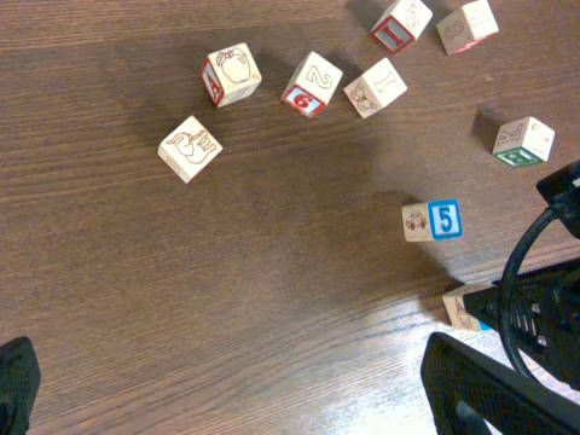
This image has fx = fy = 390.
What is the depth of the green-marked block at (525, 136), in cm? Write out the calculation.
Actual size ≈ 4.5 cm
Edges: (516, 167), (531, 117)
Size in the image = √((531 − 516)² + (167 − 117)²) = 52 px
Distance = focal length × actual size / size in the image = 390 × 4.5 / 52 = 33.8 cm
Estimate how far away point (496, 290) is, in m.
0.275
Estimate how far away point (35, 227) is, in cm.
26.1
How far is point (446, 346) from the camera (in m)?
0.087
